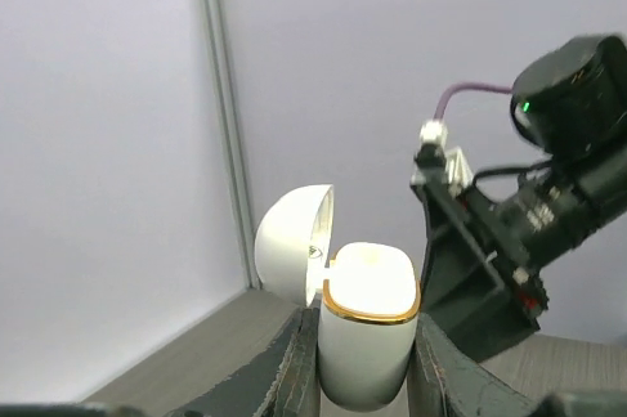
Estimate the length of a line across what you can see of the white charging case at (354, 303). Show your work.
True span ≈ 5.9 cm
Edges: (290, 192), (401, 385)
Span in pixels = sqrt((401 - 290)^2 + (385 - 192)^2) = 223 px
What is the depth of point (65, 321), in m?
0.709
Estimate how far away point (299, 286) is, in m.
0.130
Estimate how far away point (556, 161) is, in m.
0.338
